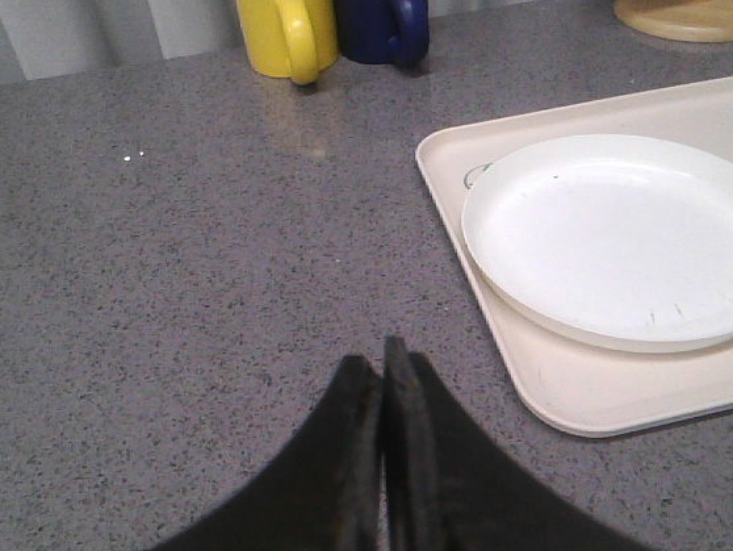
Estimate how far from the lens point x=184, y=357 is. In mm, please. Roughly is fine.
358 mm.

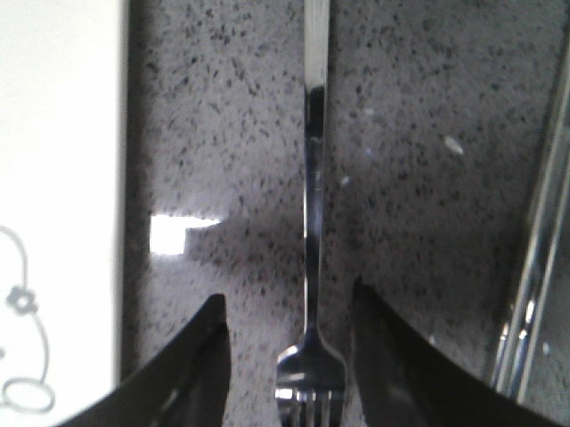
Estimate how far from the lens point x=427, y=208 is. In mm, please. Roughly is fine.
151 mm.

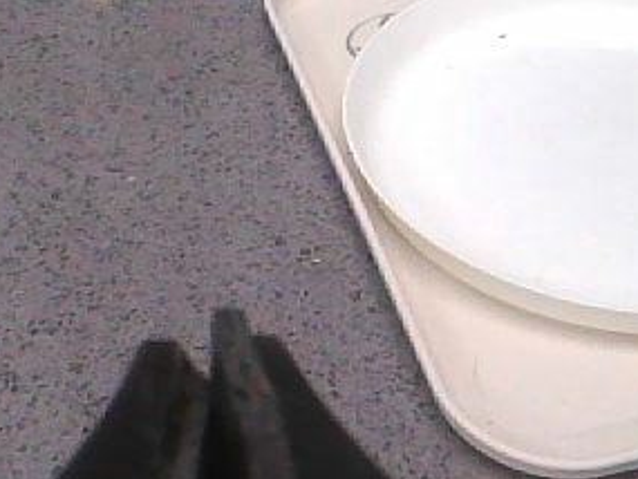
Estimate how far from the lens point x=113, y=254 is. In mm, please. Roughly is fine.
370 mm.

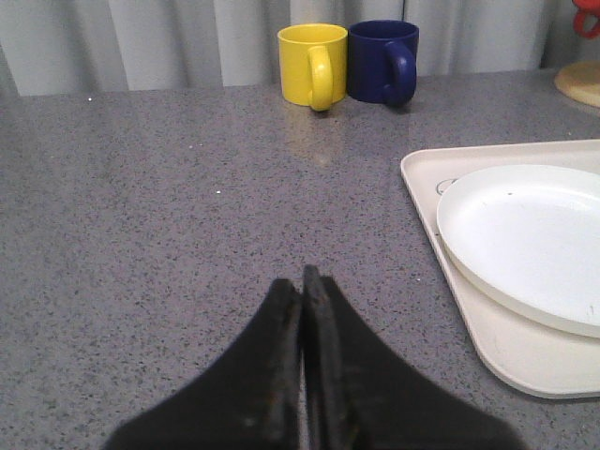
Estimate how far from the lens point x=67, y=407 is. In mm, please. Roughly is fine.
259 mm.

